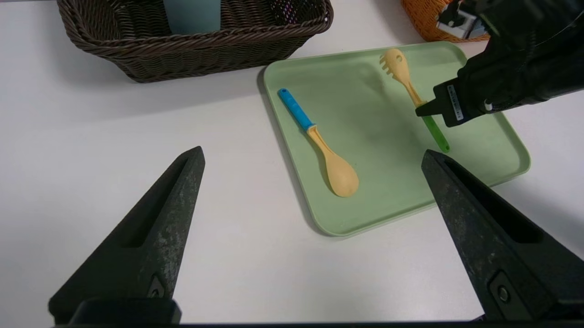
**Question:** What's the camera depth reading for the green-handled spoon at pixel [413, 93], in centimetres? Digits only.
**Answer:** 41.6

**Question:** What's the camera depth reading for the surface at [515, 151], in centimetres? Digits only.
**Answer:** 47.5

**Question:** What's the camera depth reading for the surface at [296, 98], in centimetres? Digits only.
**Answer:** 43.1

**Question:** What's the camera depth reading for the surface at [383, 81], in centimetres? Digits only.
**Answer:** 47.8

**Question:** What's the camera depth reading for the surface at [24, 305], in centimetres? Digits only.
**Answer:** 27.6

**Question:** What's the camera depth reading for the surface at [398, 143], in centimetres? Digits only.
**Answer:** 43.4

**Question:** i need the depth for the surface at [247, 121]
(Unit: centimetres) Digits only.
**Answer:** 40.2

